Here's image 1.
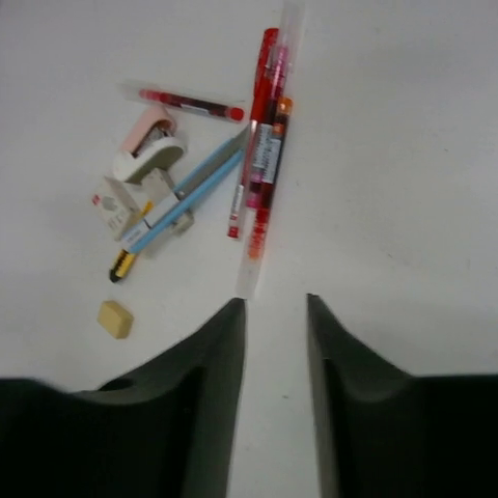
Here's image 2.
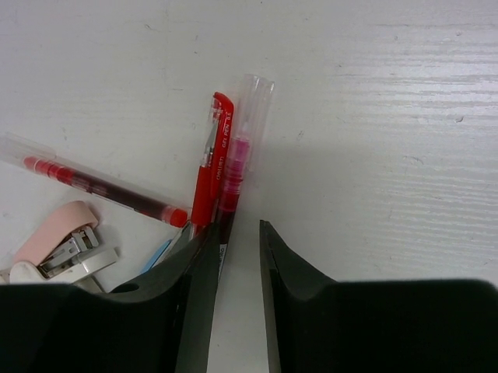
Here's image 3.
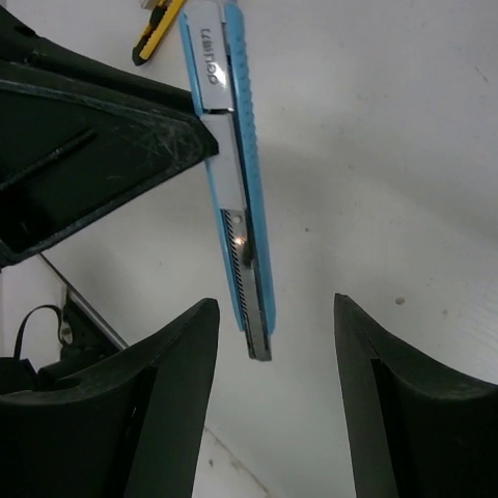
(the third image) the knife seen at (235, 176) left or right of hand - left
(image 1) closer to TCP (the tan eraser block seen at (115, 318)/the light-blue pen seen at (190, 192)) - the light-blue pen
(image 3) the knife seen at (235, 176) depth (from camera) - 13 cm
